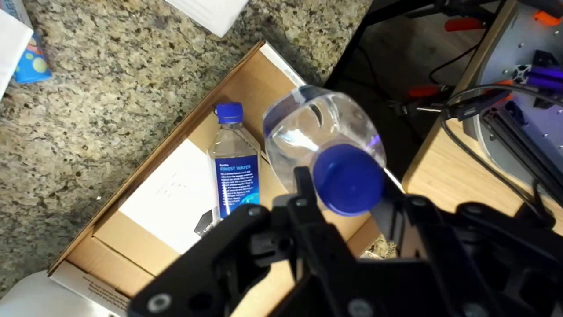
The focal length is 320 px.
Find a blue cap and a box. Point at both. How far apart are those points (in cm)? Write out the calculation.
Blue cap: at (349, 178), depth: about 15.0 cm
Box: at (116, 256), depth: about 43.8 cm
Difference in the image plane: about 28.5 cm
Depth difference = 43.8 - 15.0 = 28.8 cm
Straight-line distance = sqrt(difference in the image plane^2 + depth difference^2) = sqrt(28.5^2 + 28.8^2) = 40.5 cm
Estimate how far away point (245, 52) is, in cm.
43.2
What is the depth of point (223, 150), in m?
0.367
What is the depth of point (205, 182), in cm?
43.4
